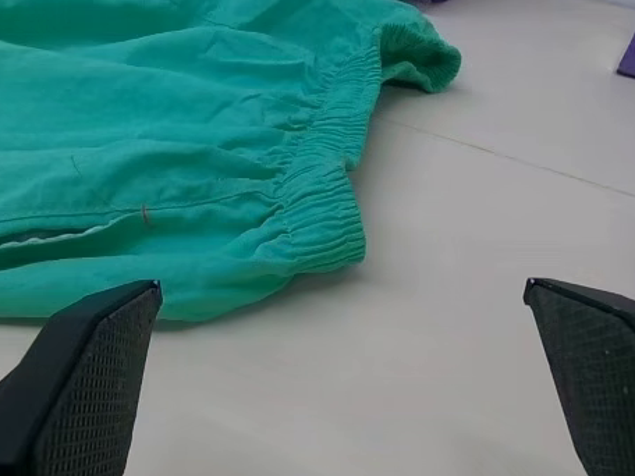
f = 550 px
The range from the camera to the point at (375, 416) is 14.4 centimeters.
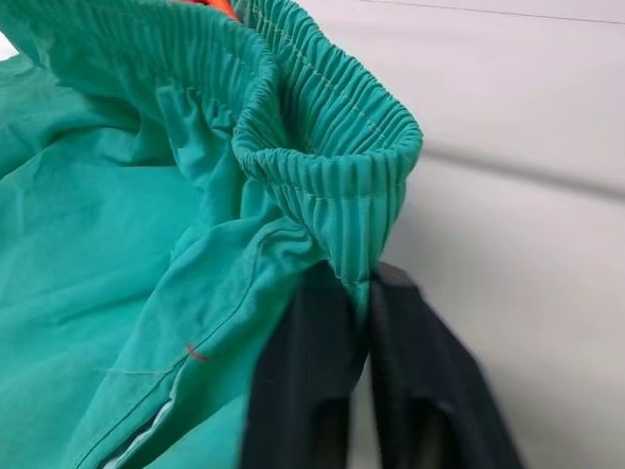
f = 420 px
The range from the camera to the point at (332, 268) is 7.8 centimeters.
